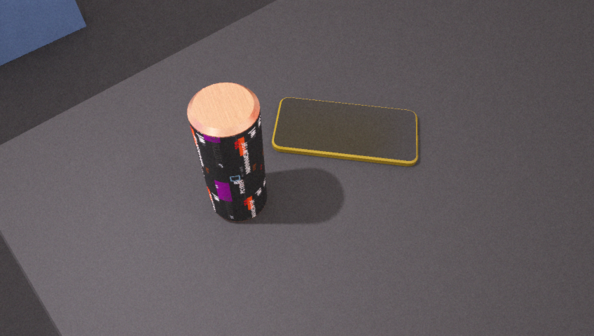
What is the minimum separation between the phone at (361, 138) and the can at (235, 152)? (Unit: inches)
1.6 in.
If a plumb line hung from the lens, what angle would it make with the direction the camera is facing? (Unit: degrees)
35°.
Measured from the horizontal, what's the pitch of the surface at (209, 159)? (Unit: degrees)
90°.
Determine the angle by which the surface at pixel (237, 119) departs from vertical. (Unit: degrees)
90°.
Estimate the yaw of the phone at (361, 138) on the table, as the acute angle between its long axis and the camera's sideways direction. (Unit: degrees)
8°.
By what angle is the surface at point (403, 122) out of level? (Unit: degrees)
0°.
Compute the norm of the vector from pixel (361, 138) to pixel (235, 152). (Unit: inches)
7.1 in.
